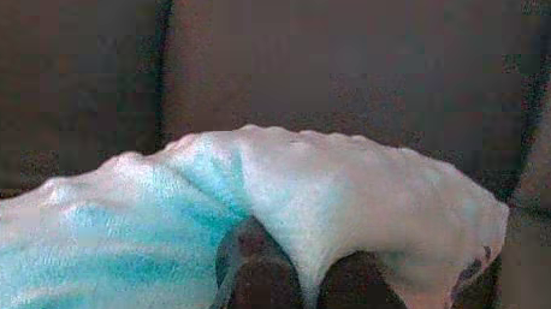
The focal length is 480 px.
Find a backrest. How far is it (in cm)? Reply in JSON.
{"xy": [394, 40], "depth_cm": 56.3}
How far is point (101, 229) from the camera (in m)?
0.104
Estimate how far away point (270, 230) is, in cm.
9.2
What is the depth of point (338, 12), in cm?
57.7
